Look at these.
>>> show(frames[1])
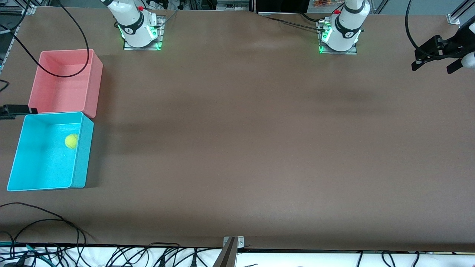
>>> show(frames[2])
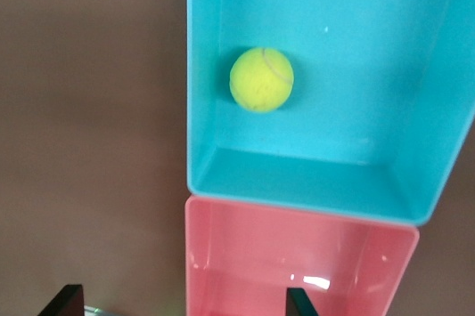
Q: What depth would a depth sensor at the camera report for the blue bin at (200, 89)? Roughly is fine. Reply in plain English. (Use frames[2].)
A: Somewhere near 0.33 metres.
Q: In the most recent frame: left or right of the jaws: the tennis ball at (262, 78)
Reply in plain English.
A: Should be right.
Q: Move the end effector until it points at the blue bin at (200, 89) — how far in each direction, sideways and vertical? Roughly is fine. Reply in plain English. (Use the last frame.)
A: Jog 0.00 metres to the right and 0.12 metres up.
